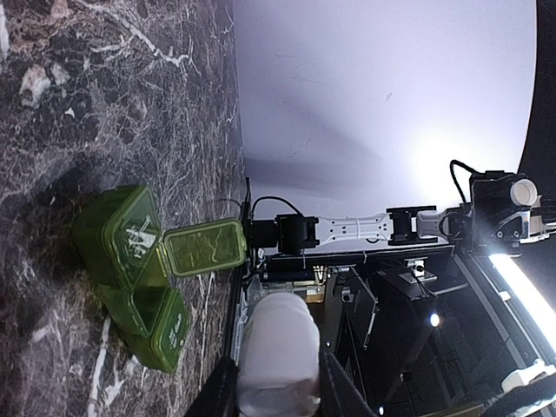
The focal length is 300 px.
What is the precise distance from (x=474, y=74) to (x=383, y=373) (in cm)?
528.1

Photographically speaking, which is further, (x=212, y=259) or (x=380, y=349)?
(x=380, y=349)

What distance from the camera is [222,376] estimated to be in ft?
0.252

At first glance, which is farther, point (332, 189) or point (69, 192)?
point (332, 189)

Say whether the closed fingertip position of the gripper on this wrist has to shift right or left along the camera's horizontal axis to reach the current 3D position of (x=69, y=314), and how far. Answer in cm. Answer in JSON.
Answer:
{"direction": "left", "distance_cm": 7.7}

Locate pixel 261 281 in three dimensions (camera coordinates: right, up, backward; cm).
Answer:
(-2.9, -24.1, -99.1)

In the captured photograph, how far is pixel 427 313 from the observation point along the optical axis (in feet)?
12.333

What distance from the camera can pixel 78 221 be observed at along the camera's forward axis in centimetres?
9.6

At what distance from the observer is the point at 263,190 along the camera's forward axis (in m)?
0.845

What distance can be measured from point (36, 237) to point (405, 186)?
90.1 centimetres

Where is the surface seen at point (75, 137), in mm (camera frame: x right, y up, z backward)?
(-78, 29, -99)

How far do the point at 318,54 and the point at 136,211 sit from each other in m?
0.696

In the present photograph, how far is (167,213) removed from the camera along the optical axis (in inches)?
8.05

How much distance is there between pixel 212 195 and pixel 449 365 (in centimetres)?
421.1

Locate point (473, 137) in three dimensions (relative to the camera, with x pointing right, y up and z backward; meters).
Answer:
(0.622, 0.221, -0.748)

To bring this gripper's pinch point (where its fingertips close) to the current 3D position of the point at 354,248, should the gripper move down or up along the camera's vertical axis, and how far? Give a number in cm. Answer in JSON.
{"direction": "down", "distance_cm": 7.3}

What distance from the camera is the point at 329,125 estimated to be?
752 mm

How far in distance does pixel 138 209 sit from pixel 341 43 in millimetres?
716

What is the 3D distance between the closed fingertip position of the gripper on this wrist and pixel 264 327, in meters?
0.016

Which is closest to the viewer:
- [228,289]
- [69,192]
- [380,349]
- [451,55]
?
[69,192]

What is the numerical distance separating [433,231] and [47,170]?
24.30 inches

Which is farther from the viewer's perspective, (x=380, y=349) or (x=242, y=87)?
(x=380, y=349)

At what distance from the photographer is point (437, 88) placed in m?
0.688

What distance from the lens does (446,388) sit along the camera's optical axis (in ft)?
9.625

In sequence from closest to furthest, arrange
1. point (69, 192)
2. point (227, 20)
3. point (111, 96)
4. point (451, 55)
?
point (69, 192) → point (111, 96) → point (227, 20) → point (451, 55)

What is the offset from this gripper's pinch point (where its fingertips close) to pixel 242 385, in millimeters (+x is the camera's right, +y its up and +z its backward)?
(-10, 5, 18)

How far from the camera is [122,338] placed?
12.5cm
